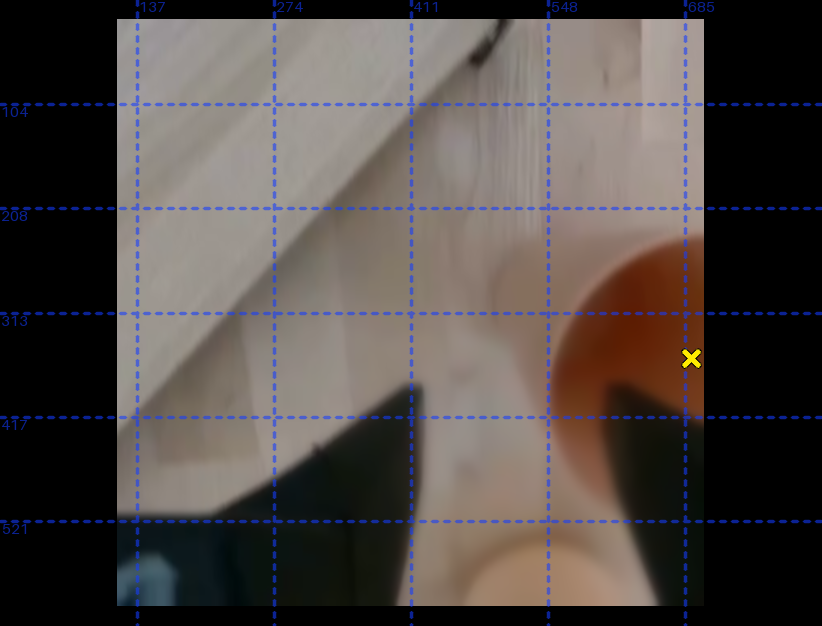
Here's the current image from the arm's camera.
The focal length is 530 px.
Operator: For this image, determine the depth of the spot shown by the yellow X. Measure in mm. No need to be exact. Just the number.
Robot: 178
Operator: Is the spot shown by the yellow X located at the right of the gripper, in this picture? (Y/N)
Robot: Y
